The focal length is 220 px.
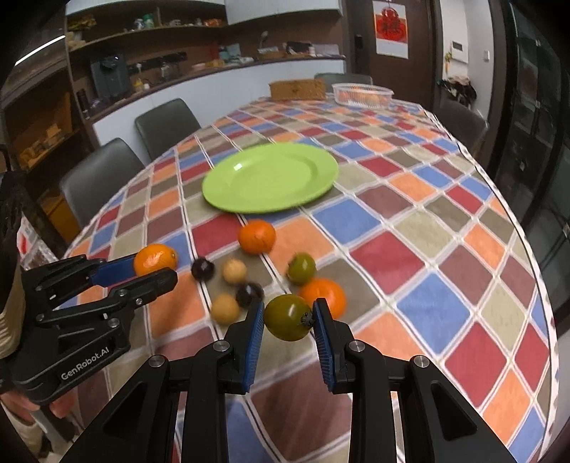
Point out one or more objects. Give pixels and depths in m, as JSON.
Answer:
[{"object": "green tomato", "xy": [301, 267], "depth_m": 0.198}]

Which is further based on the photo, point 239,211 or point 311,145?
point 311,145

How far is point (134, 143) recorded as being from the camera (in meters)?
0.819

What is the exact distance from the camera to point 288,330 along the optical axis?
0.371ft

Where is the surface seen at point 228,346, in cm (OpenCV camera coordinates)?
(-2.4, 4.0, 8.0)

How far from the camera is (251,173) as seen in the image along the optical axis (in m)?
0.364

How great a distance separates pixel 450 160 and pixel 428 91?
2.103 metres

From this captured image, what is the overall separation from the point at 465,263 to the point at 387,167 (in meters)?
0.223

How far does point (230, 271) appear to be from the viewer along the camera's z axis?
205mm

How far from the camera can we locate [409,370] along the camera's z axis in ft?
0.214

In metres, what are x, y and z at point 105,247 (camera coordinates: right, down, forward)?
(-0.325, 0.003, 0.290)

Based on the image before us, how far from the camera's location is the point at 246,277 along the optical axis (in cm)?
22.3

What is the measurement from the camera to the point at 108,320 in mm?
77

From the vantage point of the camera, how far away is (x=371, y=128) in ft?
1.668

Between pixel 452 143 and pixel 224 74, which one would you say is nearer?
pixel 452 143

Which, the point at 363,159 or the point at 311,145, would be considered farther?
the point at 311,145

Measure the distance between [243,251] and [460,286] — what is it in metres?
0.250

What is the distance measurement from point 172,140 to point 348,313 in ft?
3.905
